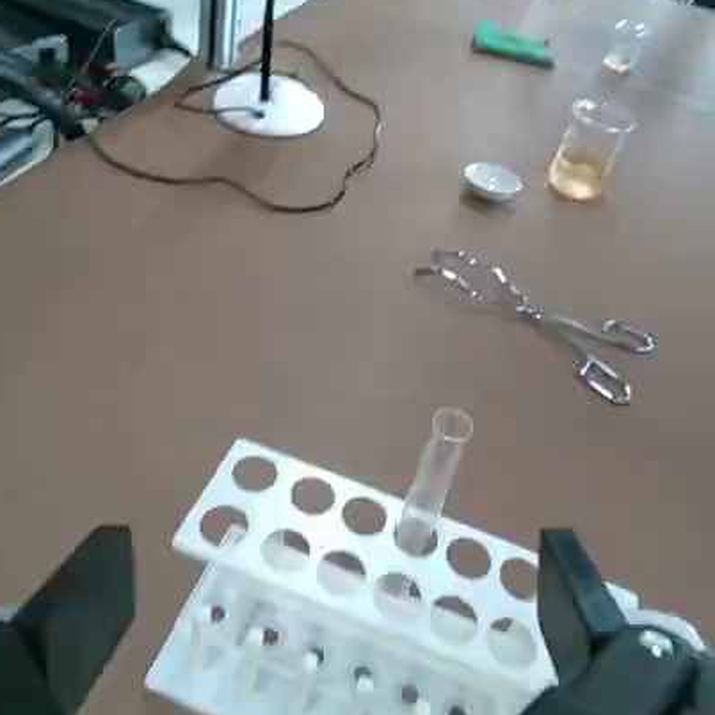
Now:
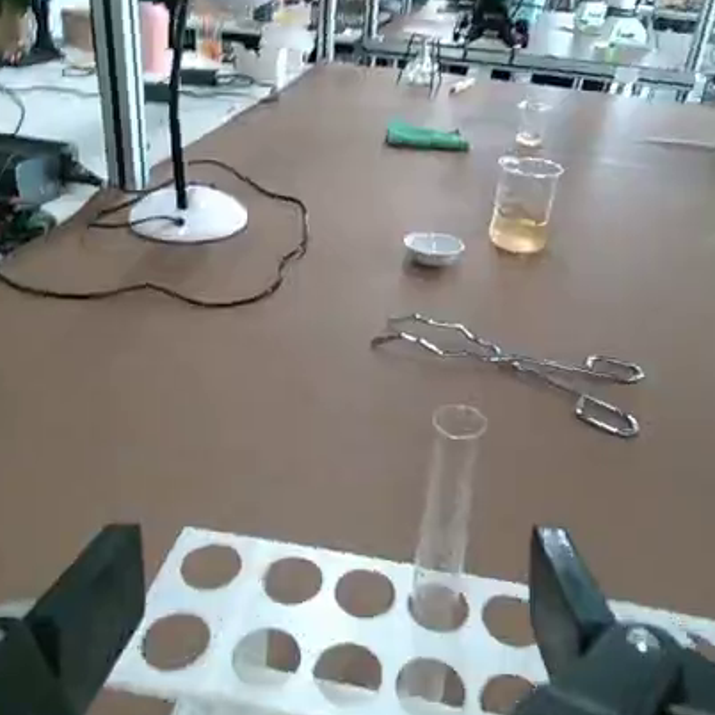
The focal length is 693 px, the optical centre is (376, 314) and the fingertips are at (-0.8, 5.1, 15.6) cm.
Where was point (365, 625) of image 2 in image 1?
[360, 540]
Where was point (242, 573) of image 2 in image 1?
[277, 483]
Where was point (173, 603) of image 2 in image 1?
[224, 497]
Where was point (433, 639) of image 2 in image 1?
[407, 560]
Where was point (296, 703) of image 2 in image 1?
[299, 585]
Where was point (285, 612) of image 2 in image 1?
[304, 519]
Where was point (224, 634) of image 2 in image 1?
[257, 527]
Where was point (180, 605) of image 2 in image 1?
[229, 500]
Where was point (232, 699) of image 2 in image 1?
[253, 573]
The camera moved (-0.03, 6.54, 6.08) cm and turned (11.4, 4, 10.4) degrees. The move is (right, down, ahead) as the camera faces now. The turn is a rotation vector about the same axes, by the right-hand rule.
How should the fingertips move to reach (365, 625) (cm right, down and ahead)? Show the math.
In image 1: (360, 540)
Lens distortion: small
With the camera's turn undone = (360, 540) rotated by (-11.4, -4, -10.4) degrees = (366, 709)
Shift in y = 709 − 625 = 84 px
Pixels from centre = 709 − 314 = 395 px
Depth = (focal length × move down − pixels from centre × move ahead) / shift = (693 × 6.54 − 395 × 6.08) / 84 = (4532.22 − 2401.6) / 84 = 2130.62 / 84 = 25.4 cm
Right of the camera = (x − centre x) × depth / focal length = (365 − 376) × 25.4 / 693 = -0.4 cm
Down from the camera = (y − centre y) × depth / focal length = (625 − 314) × 25.4 / 693 = 11.4 cm
From the fingertips = (right, down, depth) − fingertips = (-0.4, 11.4, 25.4) − (-0.8, 5.1, 15.6) = (0.4, 6.3, 9.8) cm
Between the fingers? no
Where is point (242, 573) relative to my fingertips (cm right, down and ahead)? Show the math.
In image 1: (277, 483)
Lens distortion: small
With the camera's turn undone = (277, 483) rotated by (-11.4, -4, -10.4) degrees = (266, 663)
Shift in y = 663 − 573 = 90 px
Pixels from centre = 663 − 314 = 349 px
Depth = (focal length × move down − pixels from centre × move ahead) / shift = (693 × 6.54 − 349 × 6.08) / 90 = (4532.22 − 2121.92) / 90 = 2410.3 / 90 = 26.8 cm
Right of the camera = (x − centre x) × depth / focal length = (242 − 376) × 26.8 / 693 = -5.2 cm
Down from the camera = (y − centre y) × depth / focal length = (573 − 314) × 26.8 / 693 = 10.0 cm
From the fingertips = (right, down, depth) − fingertips = (-5.2, 10.0, 26.8) − (-0.8, 5.1, 15.6) = (-4.4, 4.9, 11.2) cm
Between the fingers? no
